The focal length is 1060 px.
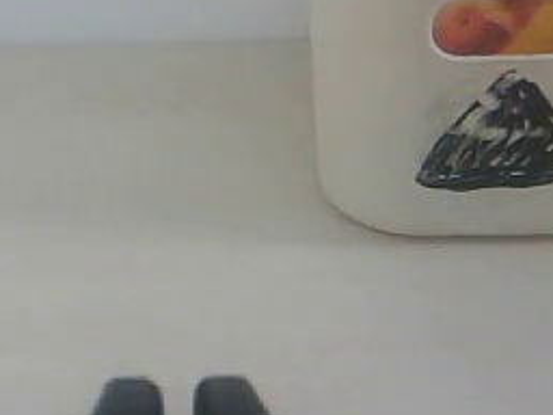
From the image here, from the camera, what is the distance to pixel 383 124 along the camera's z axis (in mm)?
458

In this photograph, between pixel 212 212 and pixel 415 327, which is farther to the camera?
pixel 212 212

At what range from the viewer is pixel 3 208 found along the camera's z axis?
52.1 centimetres

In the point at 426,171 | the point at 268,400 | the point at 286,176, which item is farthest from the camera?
the point at 286,176

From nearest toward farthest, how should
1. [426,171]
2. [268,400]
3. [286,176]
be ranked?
1. [268,400]
2. [426,171]
3. [286,176]

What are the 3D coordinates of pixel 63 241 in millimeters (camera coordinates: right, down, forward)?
(-101, 16, 497)

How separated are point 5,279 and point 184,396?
1.242 feet

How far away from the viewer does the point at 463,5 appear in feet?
1.412

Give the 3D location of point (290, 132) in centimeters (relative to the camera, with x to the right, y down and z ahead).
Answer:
(0.8, -4.1, 58.7)

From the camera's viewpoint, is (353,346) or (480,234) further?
(480,234)

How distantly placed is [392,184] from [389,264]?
0.036m

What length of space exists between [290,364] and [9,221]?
0.562 feet

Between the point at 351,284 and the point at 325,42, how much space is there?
105 mm

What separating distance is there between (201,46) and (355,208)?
236 millimetres

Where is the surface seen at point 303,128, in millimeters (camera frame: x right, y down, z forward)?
(15, -44, 589)

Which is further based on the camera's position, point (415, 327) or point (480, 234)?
point (480, 234)

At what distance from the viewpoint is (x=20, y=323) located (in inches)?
17.41

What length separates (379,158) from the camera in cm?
47.1

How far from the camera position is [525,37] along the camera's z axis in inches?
17.35

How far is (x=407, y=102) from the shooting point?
0.447 metres

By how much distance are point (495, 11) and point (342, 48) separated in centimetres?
6.2

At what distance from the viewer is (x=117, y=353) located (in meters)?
0.426

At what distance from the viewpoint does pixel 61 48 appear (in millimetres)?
691
